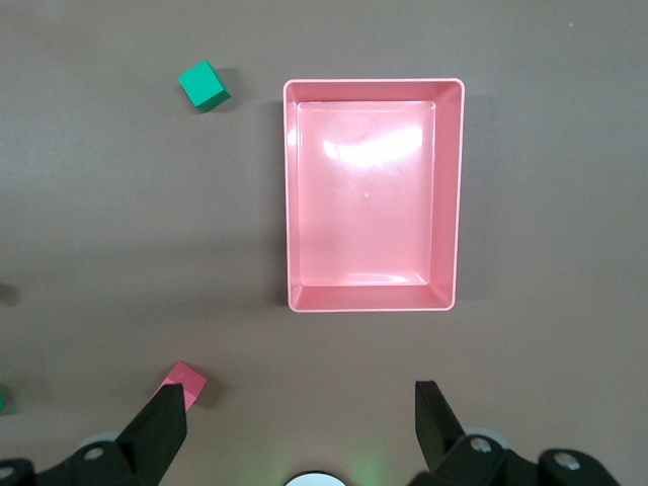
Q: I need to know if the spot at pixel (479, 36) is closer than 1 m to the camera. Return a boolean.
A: True
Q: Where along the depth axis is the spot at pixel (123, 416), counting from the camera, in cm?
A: 70.6 cm.
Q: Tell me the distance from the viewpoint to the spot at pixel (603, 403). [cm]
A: 70.2 cm.
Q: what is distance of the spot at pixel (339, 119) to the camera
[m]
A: 0.616 m.
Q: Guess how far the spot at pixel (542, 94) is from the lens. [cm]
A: 61.0 cm.
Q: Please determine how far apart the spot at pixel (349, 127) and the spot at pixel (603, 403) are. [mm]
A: 669 mm.
